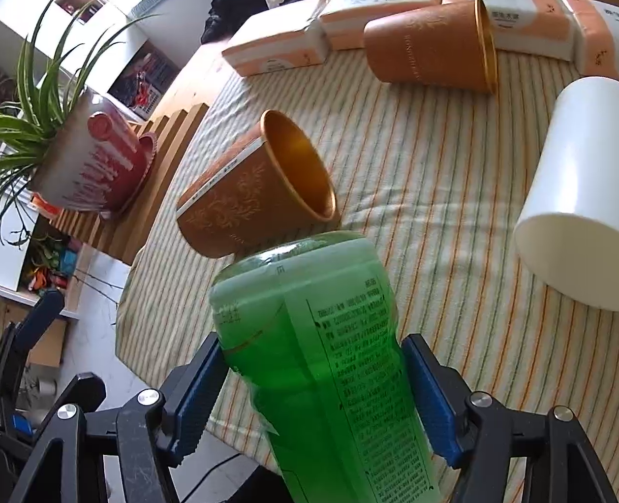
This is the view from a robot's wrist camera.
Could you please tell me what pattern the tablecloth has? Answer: The tablecloth has thin stripes on a pale background.
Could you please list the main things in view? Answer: Green bottle, cups, tissue-like packs, potted plant, striped cloth, gripper
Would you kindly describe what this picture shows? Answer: A black and blue gripper is at a green bottle above a cloth-covered table with orange-brown cups, a white cup and some packs on it, while a potted plant stands to the left.
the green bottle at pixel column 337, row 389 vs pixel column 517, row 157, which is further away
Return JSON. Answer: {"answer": "pixel column 517, row 157"}
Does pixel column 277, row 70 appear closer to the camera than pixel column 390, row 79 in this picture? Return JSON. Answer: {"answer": false}
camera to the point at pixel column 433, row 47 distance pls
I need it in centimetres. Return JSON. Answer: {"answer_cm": 14.4}
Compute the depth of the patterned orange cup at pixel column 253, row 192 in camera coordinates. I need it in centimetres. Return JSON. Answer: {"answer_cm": 14.9}
